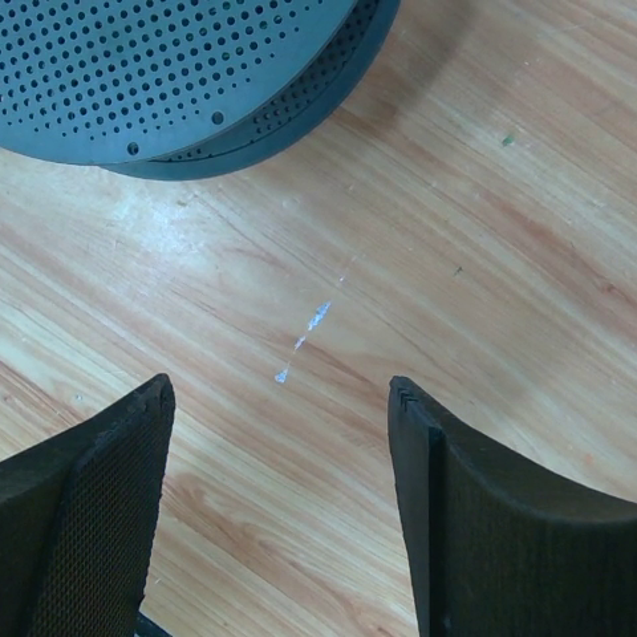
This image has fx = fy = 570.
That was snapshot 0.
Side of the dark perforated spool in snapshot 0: left.
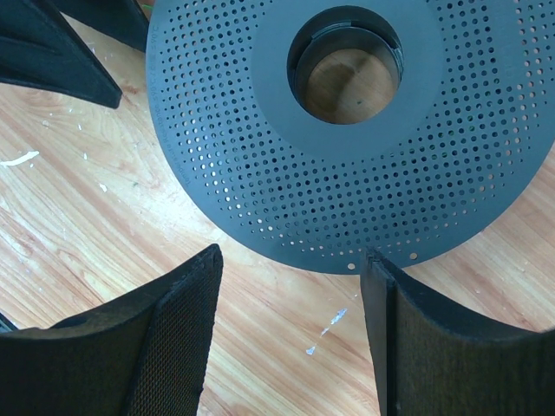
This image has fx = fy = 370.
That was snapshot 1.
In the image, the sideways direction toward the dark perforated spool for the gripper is right.
